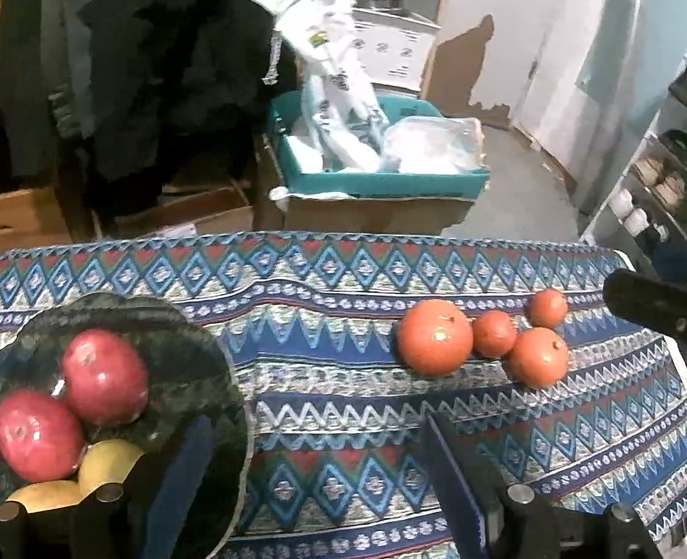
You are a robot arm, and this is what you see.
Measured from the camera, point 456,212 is 67.5 centimetres away.
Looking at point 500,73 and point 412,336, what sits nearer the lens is point 412,336.
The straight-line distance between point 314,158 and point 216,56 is 23.8 centimetres.
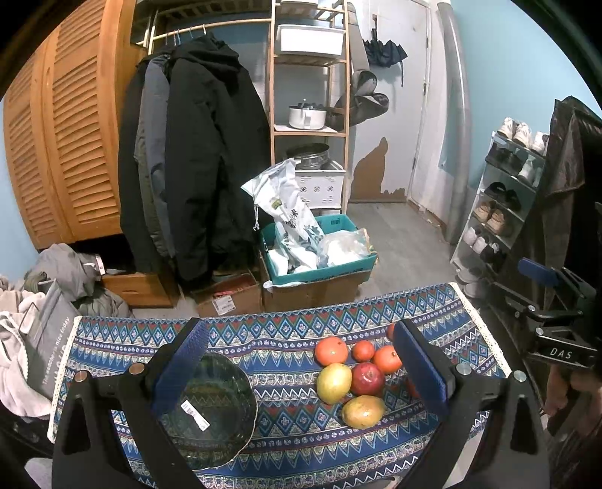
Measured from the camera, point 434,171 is 158.6 centimetres away.
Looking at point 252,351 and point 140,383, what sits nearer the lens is point 140,383.
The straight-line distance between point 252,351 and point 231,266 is 62.0 centimetres.
